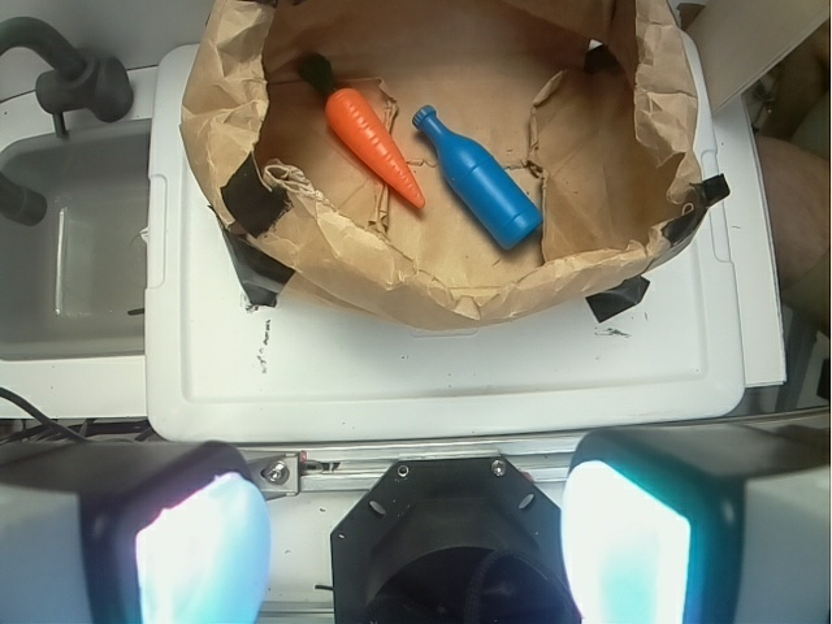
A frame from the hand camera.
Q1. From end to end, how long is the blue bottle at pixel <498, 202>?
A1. 4.3in

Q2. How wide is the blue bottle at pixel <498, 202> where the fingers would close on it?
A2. 1.2in

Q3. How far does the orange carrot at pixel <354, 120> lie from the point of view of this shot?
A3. 10.9in

